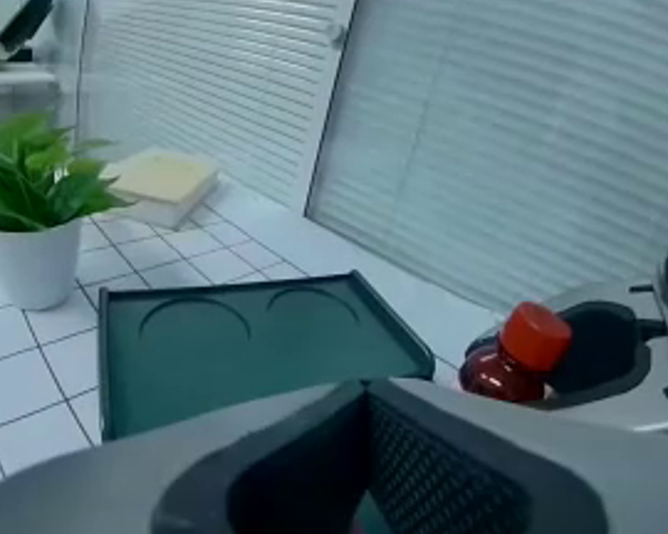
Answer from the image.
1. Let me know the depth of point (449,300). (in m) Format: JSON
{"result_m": 0.541}
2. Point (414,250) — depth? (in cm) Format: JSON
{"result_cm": 60.5}
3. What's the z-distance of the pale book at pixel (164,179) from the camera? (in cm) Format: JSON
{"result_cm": 55.6}
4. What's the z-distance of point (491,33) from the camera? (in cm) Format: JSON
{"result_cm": 42.9}
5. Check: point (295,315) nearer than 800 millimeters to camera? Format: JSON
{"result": true}
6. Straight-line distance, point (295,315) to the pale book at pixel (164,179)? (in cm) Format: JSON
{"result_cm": 37.0}
